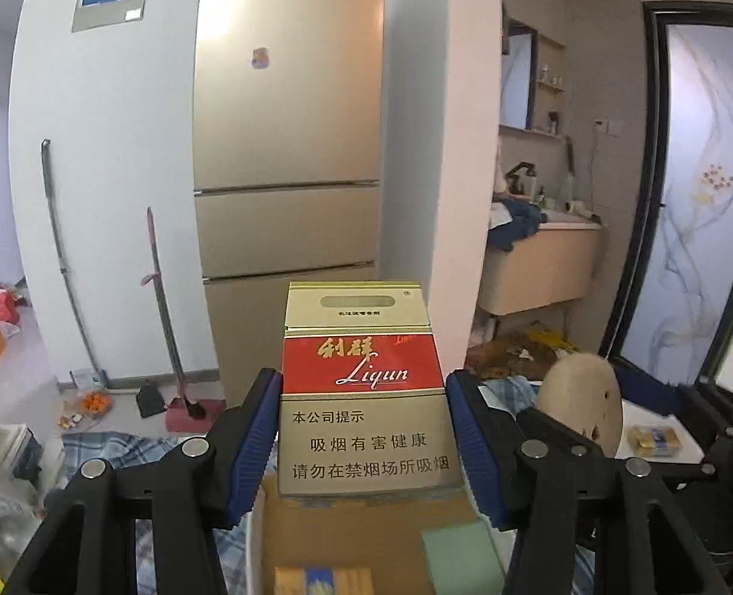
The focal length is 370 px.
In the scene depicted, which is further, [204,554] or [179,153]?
[179,153]

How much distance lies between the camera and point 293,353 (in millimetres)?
131

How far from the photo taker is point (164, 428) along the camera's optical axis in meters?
1.340

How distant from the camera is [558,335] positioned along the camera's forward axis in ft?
7.228

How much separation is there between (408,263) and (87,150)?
55.71 inches

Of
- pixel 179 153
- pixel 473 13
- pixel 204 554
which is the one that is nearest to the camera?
pixel 204 554

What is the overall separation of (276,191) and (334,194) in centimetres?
16.4

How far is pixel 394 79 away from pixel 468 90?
0.428m

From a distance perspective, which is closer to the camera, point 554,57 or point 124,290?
point 124,290

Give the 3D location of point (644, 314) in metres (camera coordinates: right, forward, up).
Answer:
(1.564, 1.641, -0.114)

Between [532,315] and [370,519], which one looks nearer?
[370,519]

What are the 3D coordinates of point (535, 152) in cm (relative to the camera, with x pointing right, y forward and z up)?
(95.2, 179.7, 80.4)

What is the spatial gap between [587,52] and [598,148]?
621 millimetres

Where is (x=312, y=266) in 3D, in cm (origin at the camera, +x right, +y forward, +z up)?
(-16.0, 107.3, 9.1)

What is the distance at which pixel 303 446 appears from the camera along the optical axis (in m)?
0.107

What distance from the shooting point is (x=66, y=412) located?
3.970 ft

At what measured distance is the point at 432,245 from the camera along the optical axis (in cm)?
131.1

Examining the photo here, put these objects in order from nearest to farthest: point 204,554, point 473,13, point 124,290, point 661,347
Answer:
point 204,554 → point 473,13 → point 124,290 → point 661,347

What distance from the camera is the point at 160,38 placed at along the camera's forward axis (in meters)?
0.987

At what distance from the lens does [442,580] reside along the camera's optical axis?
0.875 ft

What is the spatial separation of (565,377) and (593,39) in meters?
2.377

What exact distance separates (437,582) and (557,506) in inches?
12.17

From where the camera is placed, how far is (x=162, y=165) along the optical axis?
1.213 m
